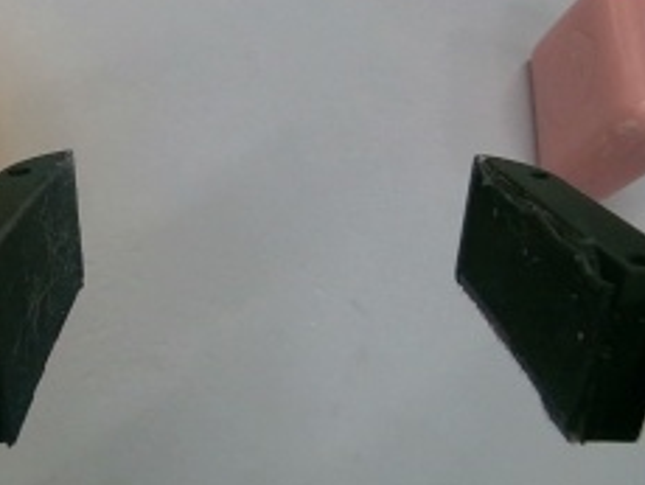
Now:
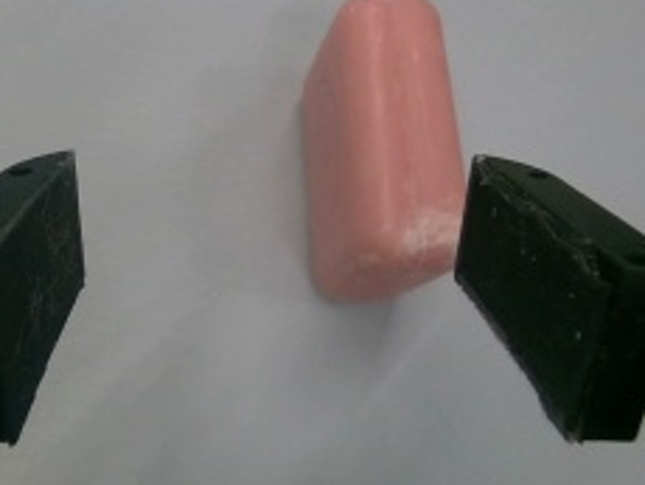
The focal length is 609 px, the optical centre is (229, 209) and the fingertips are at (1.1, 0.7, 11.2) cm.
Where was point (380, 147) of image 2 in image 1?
[636, 58]
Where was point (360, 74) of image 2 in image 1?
[616, 17]
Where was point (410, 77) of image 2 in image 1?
out of view
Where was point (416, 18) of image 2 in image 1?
out of view
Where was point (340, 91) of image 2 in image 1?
[597, 29]
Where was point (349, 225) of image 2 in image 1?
[606, 105]
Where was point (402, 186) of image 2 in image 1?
out of view
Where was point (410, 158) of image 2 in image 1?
out of view
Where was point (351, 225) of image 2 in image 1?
[610, 106]
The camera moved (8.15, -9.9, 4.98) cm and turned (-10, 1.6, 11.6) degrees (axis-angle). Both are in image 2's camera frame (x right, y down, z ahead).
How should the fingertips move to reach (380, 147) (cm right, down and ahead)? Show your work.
Same point in image 1: (636, 58)
Lens distortion: small
Without the rotation = (636, 58) rotated by (10, -1.6, -11.6) degrees = (589, -141)
Disparity in y = -141 − 147 = -288 px
Pixels from centre = -141 − 209 = -350 px
Depth = (focal length × move down − pixels from centre × move ahead) / disparity = (609 × (-9.9) − (-350) × 4.98) / (-288) = (-6029.1 − (-1743)) / (-288) = -4286.1 / (-288) = 14.9 cm
Right of the camera = (x − centre x) × depth / focal length = (380 − 229) × 14.9 / 609 = 3.7 cm
Down from the camera = (y − centre y) × depth / focal length = (147 − 209) × 14.9 / 609 = -1.5 cm
Offset = (right, down, depth) − fingertips = (3.7, -1.5, 14.9) − (1.1, 0.7, 11.2) = (2.6, -2.2, 3.7) cm
Would closing now pinch that exact spot? no
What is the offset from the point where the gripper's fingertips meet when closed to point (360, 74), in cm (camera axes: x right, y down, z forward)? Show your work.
Same point in image 1: (616, 17)
Lens distortion: small
Without the rotation = (616, 17) rotated by (10, -1.6, -11.6) degrees = (564, -183)
Disparity in y = -183 − 74 = -257 px
Pixels from centre = -183 − 209 = -392 px
Depth = (focal length × move down − pixels from centre × move ahead) / disparity = (609 × (-9.9) − (-392) × 4.98) / (-257) = (-6029.1 − (-1952.16)) / (-257) = -4076.94 / (-257) = 15.9 cm
Right of the camera = (x − centre x) × depth / focal length = (360 − 229) × 15.9 / 609 = 3.4 cm
Down from the camera = (y − centre y) × depth / focal length = (74 − 209) × 15.9 / 609 = -3.5 cm
Offset = (right, down, depth) − fingertips = (3.4, -3.5, 15.9) − (1.1, 0.7, 11.2) = (2.3, -4.2, 4.7) cm
Would closing now pinch that exact spot? no
